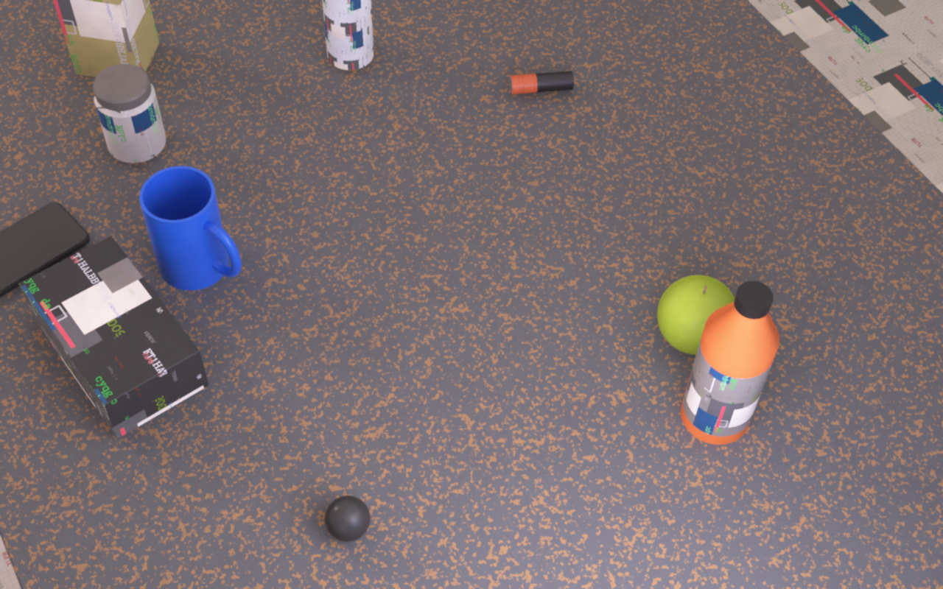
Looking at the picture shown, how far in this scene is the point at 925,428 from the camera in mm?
1222

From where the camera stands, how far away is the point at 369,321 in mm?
1280

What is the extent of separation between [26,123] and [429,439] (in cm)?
59.3

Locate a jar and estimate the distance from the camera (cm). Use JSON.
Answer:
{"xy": [129, 113], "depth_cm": 133.2}

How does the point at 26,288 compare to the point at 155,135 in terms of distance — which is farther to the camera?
the point at 155,135

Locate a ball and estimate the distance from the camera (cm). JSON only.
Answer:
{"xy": [347, 518], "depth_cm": 111.2}

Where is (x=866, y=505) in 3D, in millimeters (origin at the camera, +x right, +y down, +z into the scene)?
(355, 190, 1173)

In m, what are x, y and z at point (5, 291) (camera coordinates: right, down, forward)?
(-0.459, -0.003, 1.285)

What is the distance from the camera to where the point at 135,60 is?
1440 mm

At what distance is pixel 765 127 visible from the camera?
1447 mm

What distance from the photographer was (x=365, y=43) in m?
1.458

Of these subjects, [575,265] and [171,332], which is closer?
[171,332]

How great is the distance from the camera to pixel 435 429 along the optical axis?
1.209 metres

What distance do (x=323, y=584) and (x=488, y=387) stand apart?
24.6 cm

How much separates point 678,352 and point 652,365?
3.1 cm

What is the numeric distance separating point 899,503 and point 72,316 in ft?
2.534

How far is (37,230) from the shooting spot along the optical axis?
4.353ft

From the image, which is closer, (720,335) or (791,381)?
(720,335)

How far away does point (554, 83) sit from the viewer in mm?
1457
